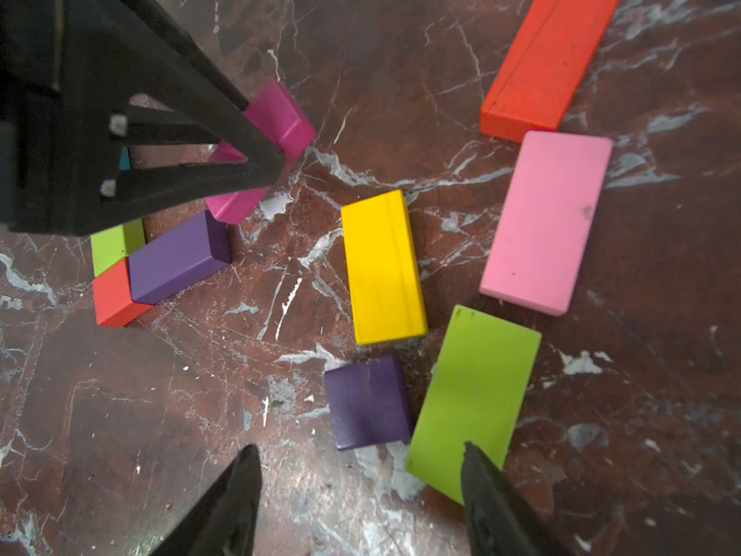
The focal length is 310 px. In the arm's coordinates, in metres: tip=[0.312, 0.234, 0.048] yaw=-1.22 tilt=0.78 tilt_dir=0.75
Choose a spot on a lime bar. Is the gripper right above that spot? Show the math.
Lime bar: pixel (487, 352)
Going straight down, the gripper lands at: (384, 439)
Gap right in the picture ≈ 0.039 m
Gap up in the picture ≈ 0.031 m
Picture right, in the arm's axes = (cos(yaw), sin(yaw)) = (cos(-1.22), sin(-1.22)) = (0.344, -0.939)
Picture up, in the arm's axes = (-sin(yaw), cos(yaw)) = (0.939, 0.344)
Move = gap right × picture right + gap up × picture up = 0.039 × (0.344, -0.939) + 0.031 × (0.939, 0.344) = (0.043, -0.026) m
Target = tip + move = (0.312, 0.234) + (0.043, -0.026) = (0.355, 0.208) m
Distance to move = √(0.043² + (-0.026)²) = 0.050 m
Lined up (within 0.02 m)? 0.050 ≥ 0.02, so no
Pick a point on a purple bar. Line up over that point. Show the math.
Purple bar: pixel (188, 253)
Going straight down, the gripper lands at: (384, 439)
Gap right in the picture ≈ -0.109 m
Gap up in the picture ≈ 0.079 m
Picture right, in the arm's axes = (cos(yaw), sin(yaw)) = (cos(-1.22), sin(-1.22)) = (0.344, -0.939)
Picture up, in the arm's axes = (-sin(yaw), cos(yaw)) = (0.939, 0.344)
Move = gap right × picture right + gap up × picture up = -0.109 × (0.344, -0.939) + 0.079 × (0.939, 0.344) = (0.037, 0.130) m
Target = tip + move = (0.312, 0.234) + (0.037, 0.130) = (0.349, 0.364) m
Distance to move = √(0.037² + 0.130²) = 0.135 m
Lined up before moving (within 0.02 m)? 0.135 ≥ 0.02, so no
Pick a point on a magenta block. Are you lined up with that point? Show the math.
Magenta block: pixel (274, 112)
Going straight down, the gripper lands at: (384, 439)
Gap right in the picture ≈ -0.040 m
Gap up in the picture ≈ 0.126 m
Picture right, in the arm's axes = (cos(yaw), sin(yaw)) = (cos(-1.22), sin(-1.22)) = (0.344, -0.939)
Picture up, in the arm's axes = (-sin(yaw), cos(yaw)) = (0.939, 0.344)
Move = gap right × picture right + gap up × picture up = -0.040 × (0.344, -0.939) + 0.126 × (0.939, 0.344) = (0.105, 0.081) m
Target = tip + move = (0.312, 0.234) + (0.105, 0.081) = (0.417, 0.315) m
Distance to move = √(0.105² + 0.081²) = 0.133 m
Lined up (within 0.02 m)? 0.133 ≥ 0.02, so no
